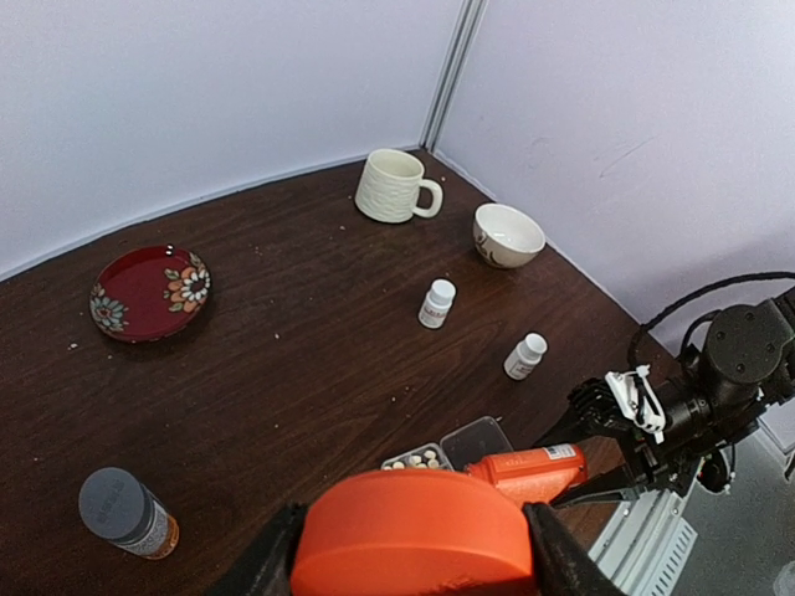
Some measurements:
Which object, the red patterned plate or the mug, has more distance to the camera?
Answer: the mug
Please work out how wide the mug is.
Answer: 0.130 m
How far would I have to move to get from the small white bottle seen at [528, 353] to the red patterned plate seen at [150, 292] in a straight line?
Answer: 0.464 m
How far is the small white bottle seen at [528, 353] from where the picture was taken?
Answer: 0.480 m
